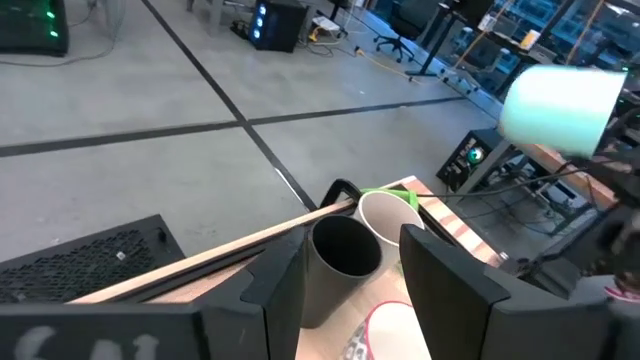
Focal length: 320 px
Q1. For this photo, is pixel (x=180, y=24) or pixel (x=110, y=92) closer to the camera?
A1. Pixel (x=110, y=92).

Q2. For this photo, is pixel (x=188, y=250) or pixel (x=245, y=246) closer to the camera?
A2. Pixel (x=245, y=246).

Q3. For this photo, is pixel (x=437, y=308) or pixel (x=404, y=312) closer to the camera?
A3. Pixel (x=437, y=308).

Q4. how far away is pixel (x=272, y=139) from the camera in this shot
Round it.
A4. 8 ft.

